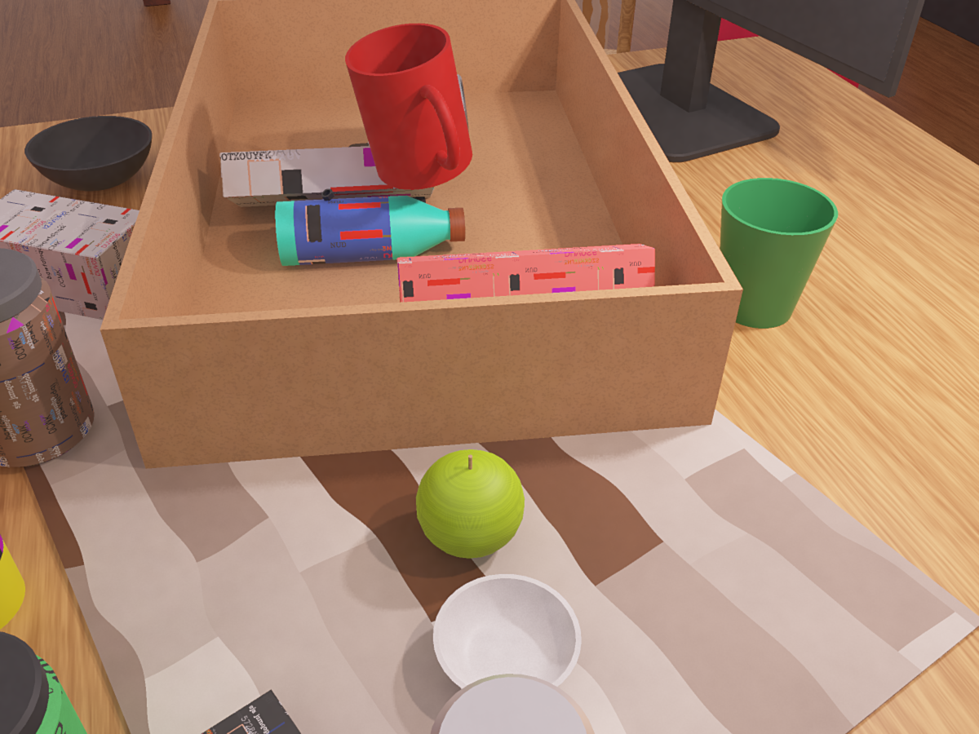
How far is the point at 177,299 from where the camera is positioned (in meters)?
0.712

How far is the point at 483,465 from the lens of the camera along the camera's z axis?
546mm

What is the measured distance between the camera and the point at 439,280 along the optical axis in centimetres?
65.3

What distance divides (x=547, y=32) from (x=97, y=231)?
0.577m

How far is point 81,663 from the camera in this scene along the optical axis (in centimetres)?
51.3

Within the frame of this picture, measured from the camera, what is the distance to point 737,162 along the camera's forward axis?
3.231 ft

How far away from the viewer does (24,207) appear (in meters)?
0.764

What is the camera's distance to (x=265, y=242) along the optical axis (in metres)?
0.840

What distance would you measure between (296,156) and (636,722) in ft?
1.803

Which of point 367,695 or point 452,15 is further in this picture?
point 452,15

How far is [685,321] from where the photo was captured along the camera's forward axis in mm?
599

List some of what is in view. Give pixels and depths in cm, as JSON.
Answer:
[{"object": "mug", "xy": [410, 104], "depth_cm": 70.4}, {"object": "monitor", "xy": [795, 25], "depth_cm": 86.6}]

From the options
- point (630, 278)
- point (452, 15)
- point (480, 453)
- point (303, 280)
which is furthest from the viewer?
point (452, 15)

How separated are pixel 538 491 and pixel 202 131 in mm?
497

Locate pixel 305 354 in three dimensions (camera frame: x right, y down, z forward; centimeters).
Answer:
(-11.7, -0.8, 57.8)

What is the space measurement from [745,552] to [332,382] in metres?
0.285

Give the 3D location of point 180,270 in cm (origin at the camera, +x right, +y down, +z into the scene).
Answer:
(-24.7, -7.7, 73.0)

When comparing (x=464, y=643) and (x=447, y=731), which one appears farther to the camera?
(x=464, y=643)
